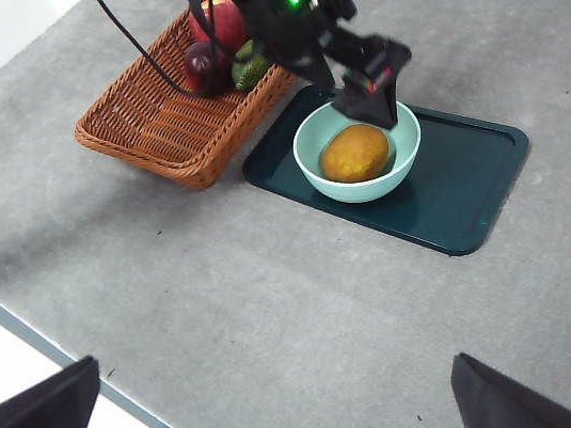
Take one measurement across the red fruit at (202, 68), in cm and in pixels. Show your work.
True size ≈ 5.3 cm
Edge pixels: (185, 68), (230, 68)
Apparent size = 230 − 185 = 45 px
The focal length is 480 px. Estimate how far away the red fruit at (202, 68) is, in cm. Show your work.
Depth = focal length × true size ÷ apparent size = 480 × 5.3 ÷ 45 = 56.5 cm
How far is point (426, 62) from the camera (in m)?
0.578
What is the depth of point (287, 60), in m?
0.409
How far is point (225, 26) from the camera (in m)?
0.594
